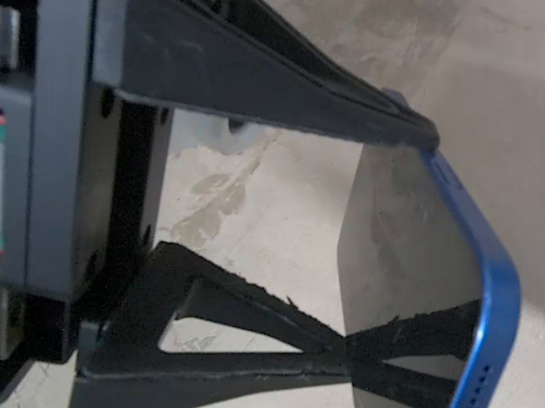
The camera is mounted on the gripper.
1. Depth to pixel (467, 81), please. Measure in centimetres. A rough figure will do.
It's about 29 centimetres away.
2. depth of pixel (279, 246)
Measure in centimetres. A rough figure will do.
That's 33 centimetres.
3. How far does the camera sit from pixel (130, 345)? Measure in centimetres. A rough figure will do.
17 centimetres, roughly.
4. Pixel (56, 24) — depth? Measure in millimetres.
Its depth is about 126 millimetres.
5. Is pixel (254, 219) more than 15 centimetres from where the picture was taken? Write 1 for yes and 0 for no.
1
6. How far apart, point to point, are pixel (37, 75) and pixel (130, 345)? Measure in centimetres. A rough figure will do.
About 7 centimetres.
